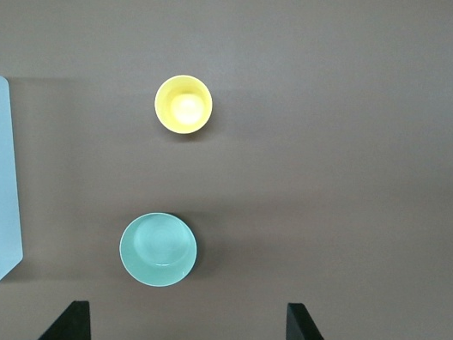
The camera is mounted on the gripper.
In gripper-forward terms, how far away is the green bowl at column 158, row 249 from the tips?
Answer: 39.5 cm
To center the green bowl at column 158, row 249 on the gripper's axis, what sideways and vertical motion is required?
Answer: left 8.0 cm, then down 8.7 cm
